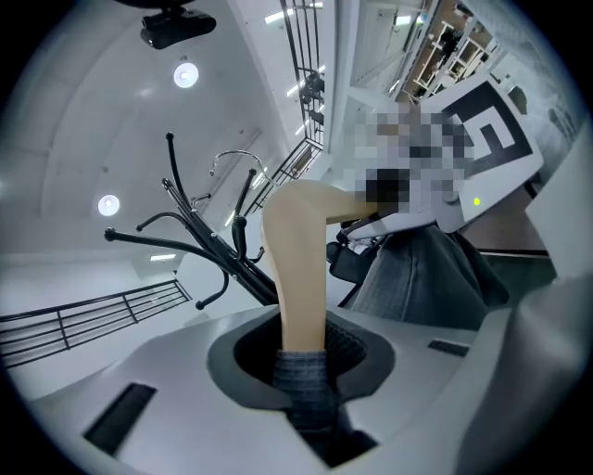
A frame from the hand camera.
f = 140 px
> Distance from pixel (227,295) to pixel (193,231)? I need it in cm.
294.1
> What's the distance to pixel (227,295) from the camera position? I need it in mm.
2653
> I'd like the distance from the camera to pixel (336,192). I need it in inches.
5.2
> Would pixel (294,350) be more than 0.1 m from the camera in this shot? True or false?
False
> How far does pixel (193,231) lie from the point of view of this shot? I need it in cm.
29.7
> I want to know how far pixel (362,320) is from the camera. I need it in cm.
7.2
